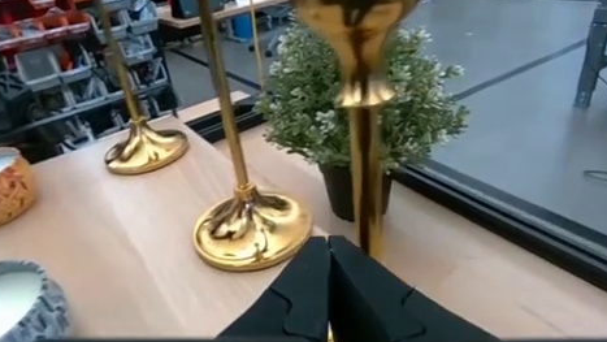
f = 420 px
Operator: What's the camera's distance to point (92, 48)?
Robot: 207 cm.
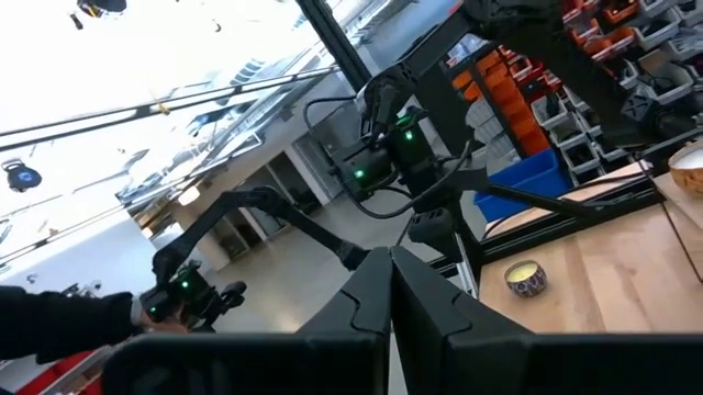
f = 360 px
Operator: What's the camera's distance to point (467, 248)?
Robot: 75 cm.
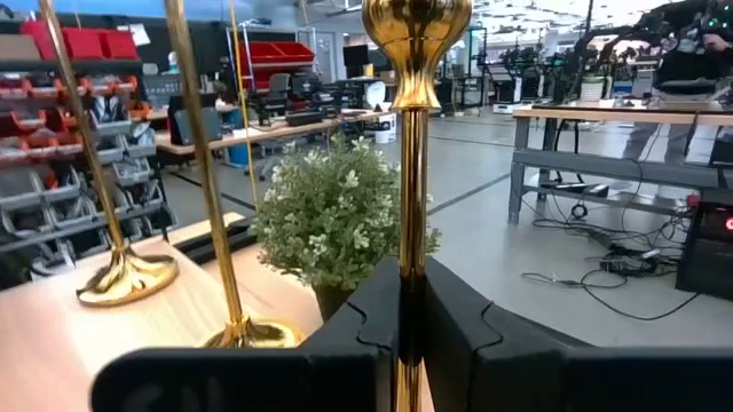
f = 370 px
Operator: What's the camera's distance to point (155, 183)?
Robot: 206 cm.
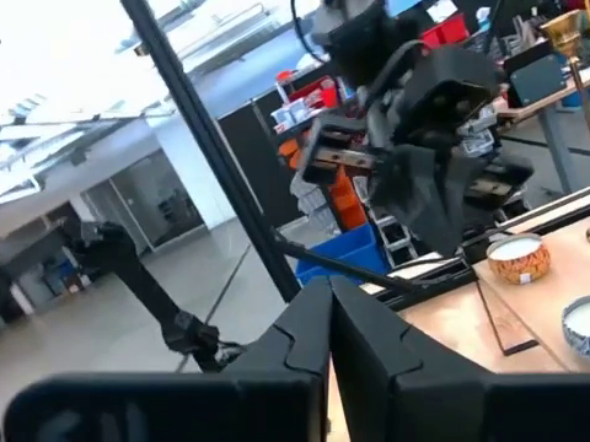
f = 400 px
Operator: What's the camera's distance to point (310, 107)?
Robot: 306 cm.
